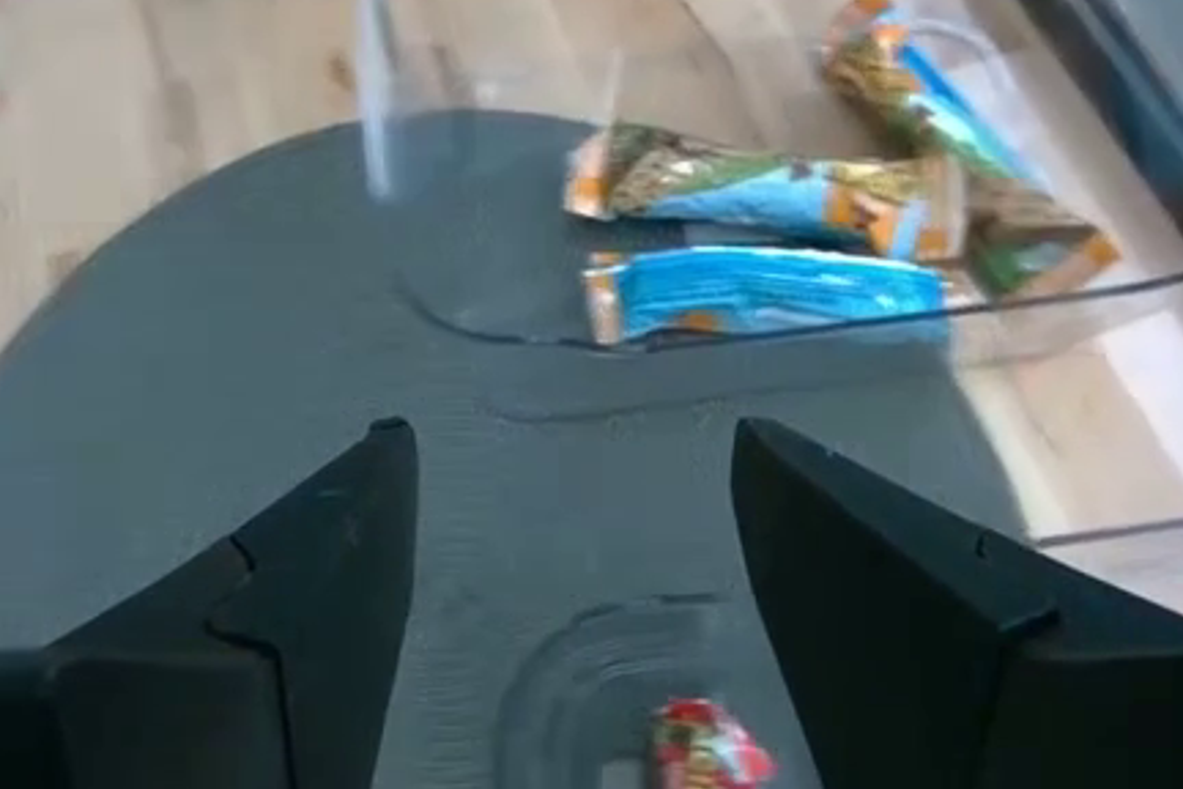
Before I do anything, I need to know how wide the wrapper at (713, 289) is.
2.8 centimeters
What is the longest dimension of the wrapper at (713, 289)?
11.7 centimeters
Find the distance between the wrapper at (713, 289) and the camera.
29.0 centimeters
